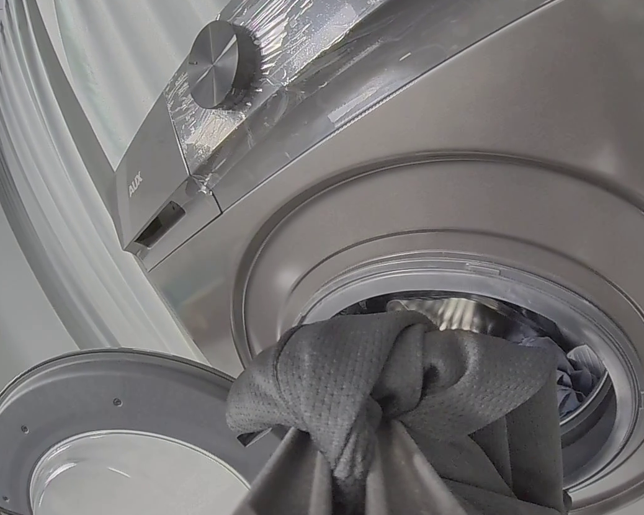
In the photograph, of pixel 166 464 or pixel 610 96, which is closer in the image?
pixel 610 96

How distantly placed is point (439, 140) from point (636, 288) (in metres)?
0.149

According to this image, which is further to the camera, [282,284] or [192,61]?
[282,284]

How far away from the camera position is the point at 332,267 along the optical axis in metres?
0.247

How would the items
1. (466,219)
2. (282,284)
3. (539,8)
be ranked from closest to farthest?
(539,8), (466,219), (282,284)

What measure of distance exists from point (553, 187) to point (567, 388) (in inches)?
11.89

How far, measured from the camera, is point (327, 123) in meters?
0.179

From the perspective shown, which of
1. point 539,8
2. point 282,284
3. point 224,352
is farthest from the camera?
point 224,352

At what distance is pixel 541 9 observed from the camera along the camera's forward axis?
0.327 feet

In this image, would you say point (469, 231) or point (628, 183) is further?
point (469, 231)

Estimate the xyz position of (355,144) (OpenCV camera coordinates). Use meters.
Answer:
(0.019, -0.065, 0.178)

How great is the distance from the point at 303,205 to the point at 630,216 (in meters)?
0.202

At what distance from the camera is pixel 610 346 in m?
0.157

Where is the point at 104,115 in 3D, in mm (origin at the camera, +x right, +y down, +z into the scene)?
(-933, -581, 1140)

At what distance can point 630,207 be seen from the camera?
0.400 ft

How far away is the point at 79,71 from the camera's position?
1.118m

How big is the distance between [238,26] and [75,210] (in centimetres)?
188.8

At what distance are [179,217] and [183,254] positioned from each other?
4.3 centimetres

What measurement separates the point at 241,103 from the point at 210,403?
0.970 feet

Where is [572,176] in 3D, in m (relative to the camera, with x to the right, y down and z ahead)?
(0.126, -0.039, 0.131)

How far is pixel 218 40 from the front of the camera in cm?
17.5

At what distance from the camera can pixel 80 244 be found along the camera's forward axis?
167.7 centimetres

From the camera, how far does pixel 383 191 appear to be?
192 mm
